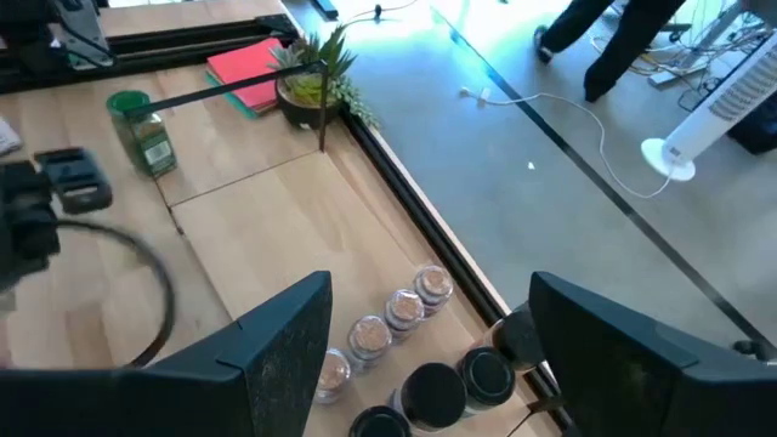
The Euclidean distance from the gripper fingertips to the jar near [432, 283] is 28.2 cm.
